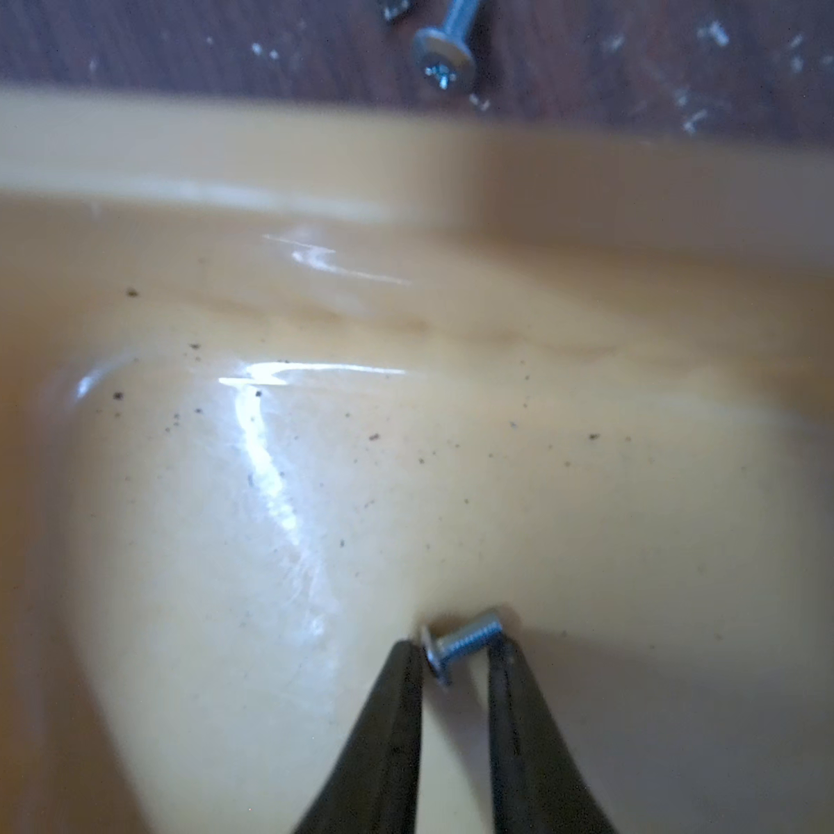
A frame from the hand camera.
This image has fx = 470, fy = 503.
Input: I'm trying to aim at the short screw @ column 444, row 59 — tell me the sideways and up/down shift. Measure in millimeters. Number only. Use signs: + is right and up.
Output: [-1, 102]
Input: what depth is the short screw @ column 444, row 59 at
Measure in millimeters. Number only.
Output: 82
